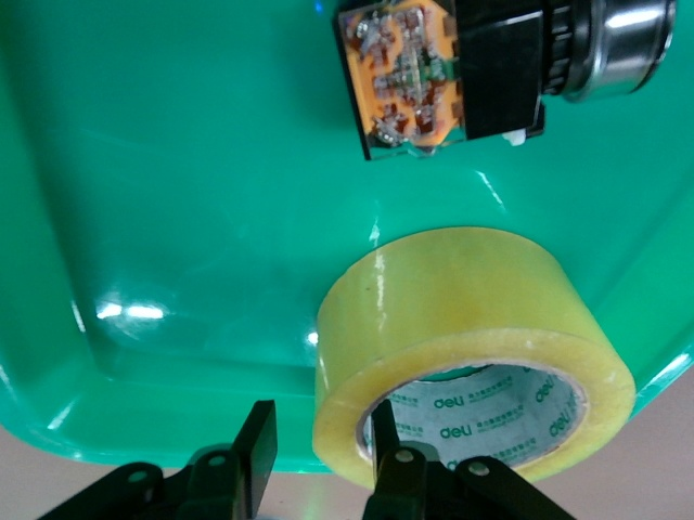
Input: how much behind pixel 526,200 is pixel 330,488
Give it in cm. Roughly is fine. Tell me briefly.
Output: Around 15 cm deeper.
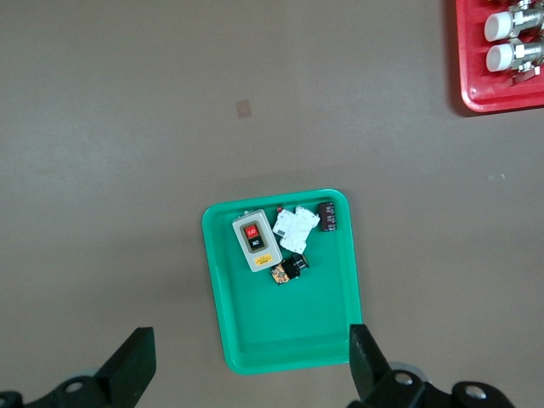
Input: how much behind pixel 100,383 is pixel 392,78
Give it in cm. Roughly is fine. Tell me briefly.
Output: Around 46 cm deeper.
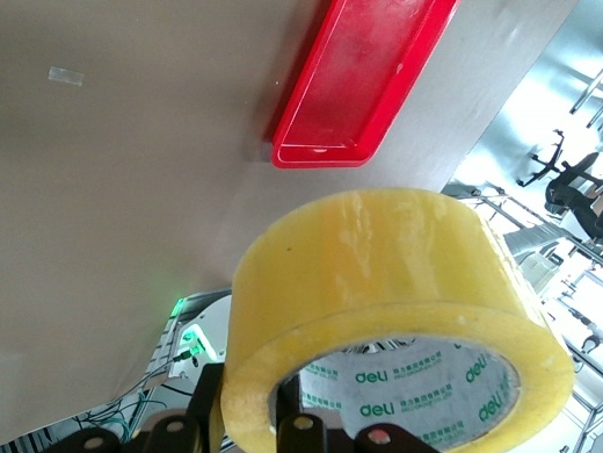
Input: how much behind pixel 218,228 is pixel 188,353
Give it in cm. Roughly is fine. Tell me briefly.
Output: Around 13 cm deeper.
